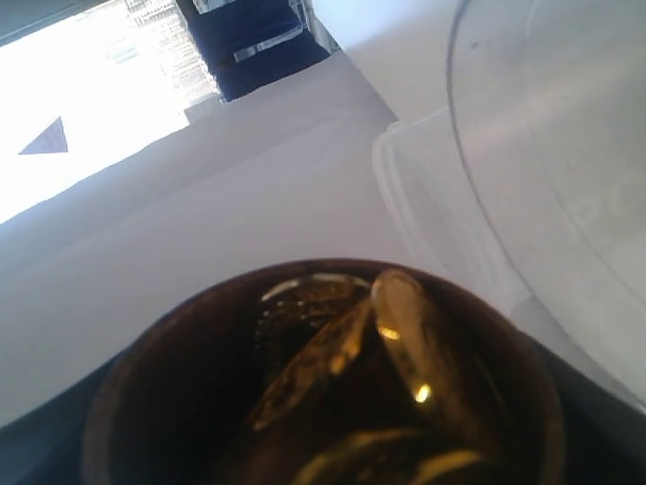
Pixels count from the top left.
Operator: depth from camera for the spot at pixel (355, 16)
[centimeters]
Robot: 64.0 cm
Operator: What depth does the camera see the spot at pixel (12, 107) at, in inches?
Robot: 75.9 in
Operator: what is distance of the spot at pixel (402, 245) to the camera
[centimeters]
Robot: 61.1 cm
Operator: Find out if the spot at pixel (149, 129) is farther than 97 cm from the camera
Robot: yes
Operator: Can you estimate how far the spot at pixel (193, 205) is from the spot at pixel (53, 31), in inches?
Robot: 78.1 in
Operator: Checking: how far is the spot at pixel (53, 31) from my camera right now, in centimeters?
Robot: 221.0 cm
